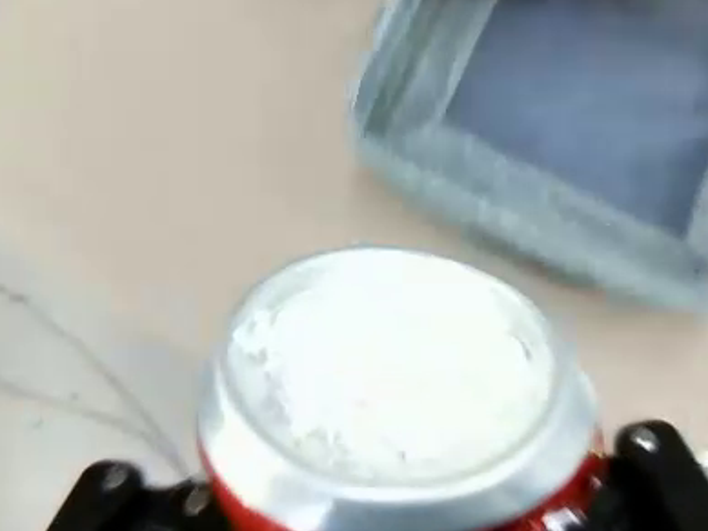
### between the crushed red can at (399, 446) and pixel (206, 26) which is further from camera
Pixel (206, 26).

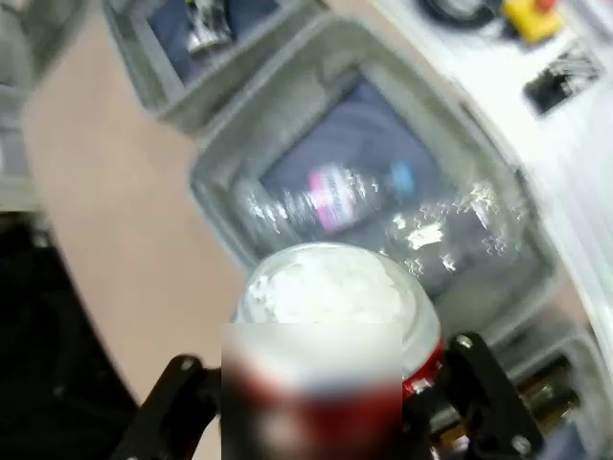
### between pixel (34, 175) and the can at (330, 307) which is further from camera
Pixel (34, 175).

